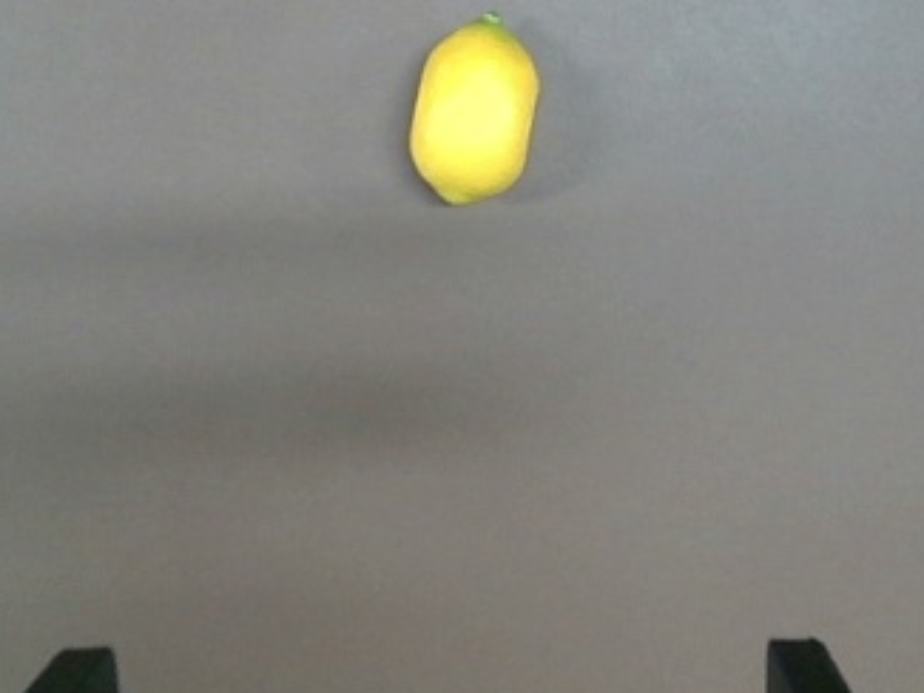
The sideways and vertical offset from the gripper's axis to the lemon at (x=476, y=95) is 0.6 centimetres left and 9.4 centimetres up.
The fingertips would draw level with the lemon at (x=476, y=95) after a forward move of 35.9 centimetres.
